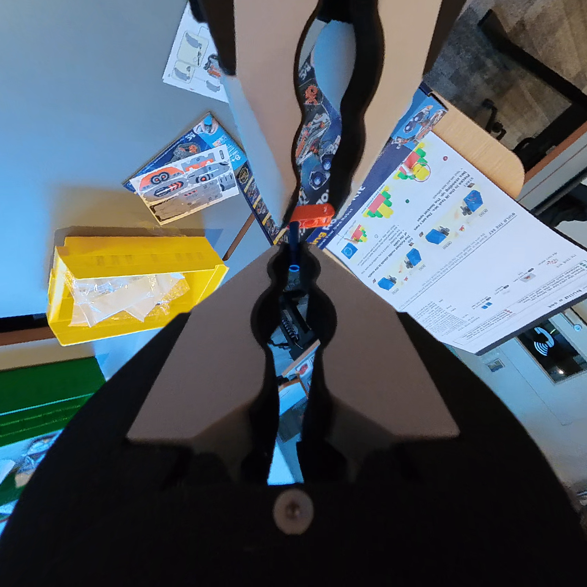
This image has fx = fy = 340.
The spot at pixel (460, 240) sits 0.533 m from the camera.
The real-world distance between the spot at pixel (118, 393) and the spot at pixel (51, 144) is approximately 0.521 m.
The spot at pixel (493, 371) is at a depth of 4.407 m.
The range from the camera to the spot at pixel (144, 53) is 0.408 m.
